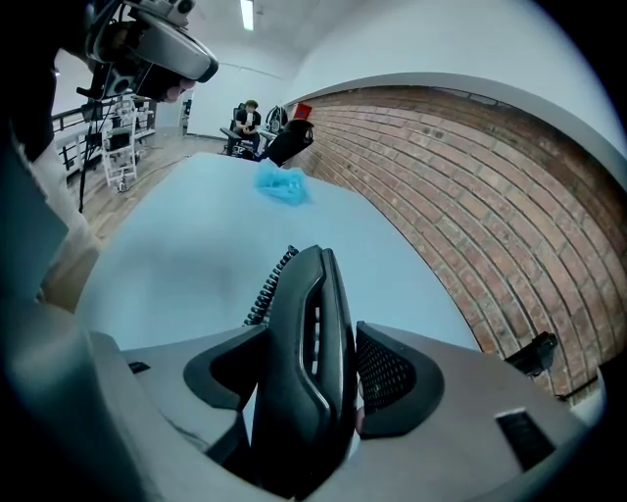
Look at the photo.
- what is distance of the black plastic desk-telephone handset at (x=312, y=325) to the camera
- roughly 3.9in
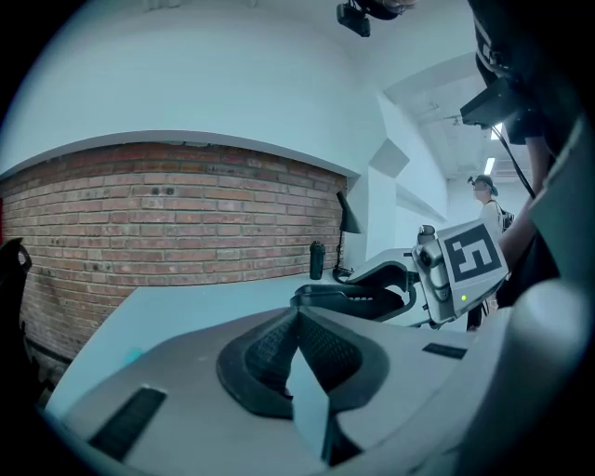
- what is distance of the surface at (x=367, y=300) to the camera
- roughly 6.6in
